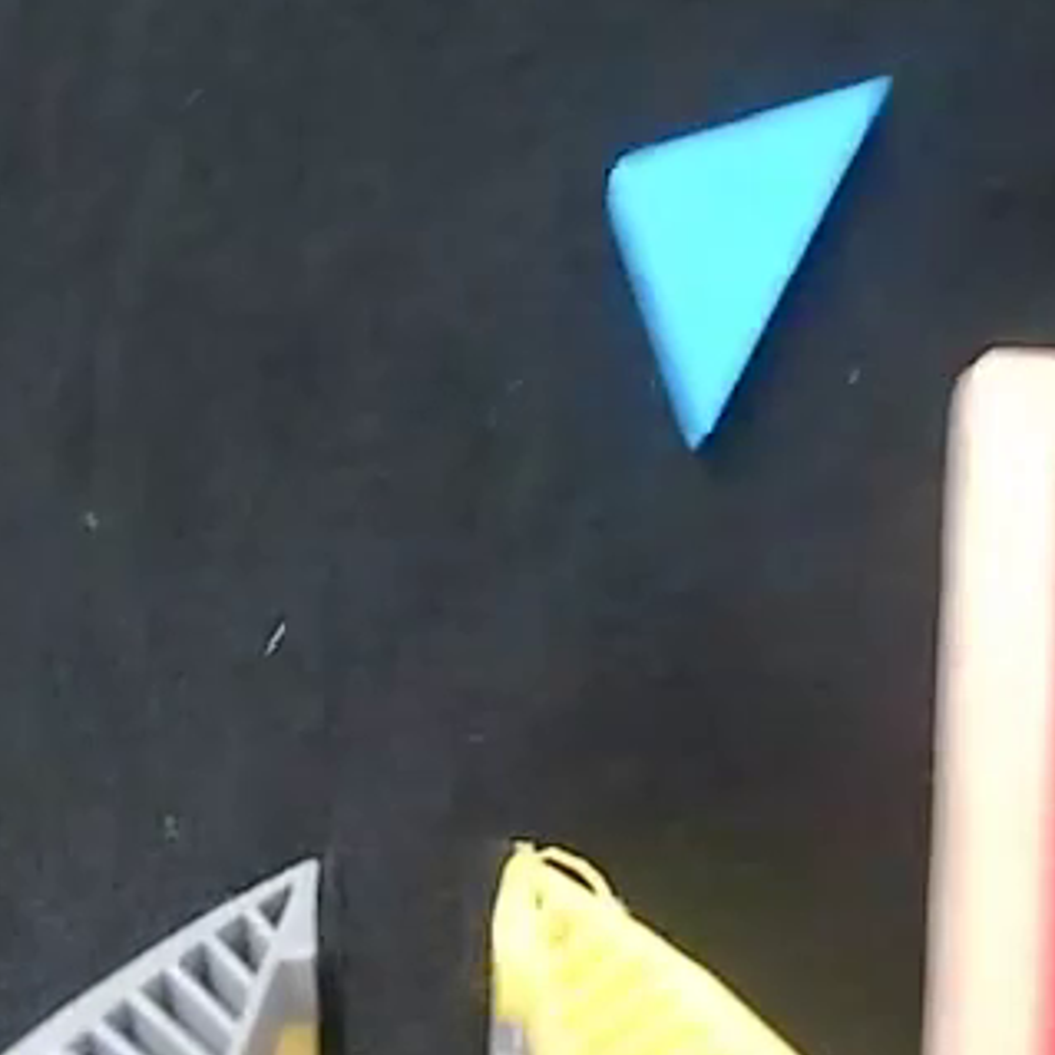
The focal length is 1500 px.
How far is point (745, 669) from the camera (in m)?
0.179
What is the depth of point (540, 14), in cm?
19.0
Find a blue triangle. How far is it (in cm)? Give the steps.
Position in the image: (745, 236)
Opposite edges: (610, 169), (798, 267)
Size in the image = √((798 − 610)² + (267 − 169)²) = 212 px
Real size ≈ 2.5 cm
Distance from the camera = focal length × real size ÷ size in the image = 1500 × 2.5 ÷ 212 = 17.7 cm
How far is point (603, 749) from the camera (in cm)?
17.9
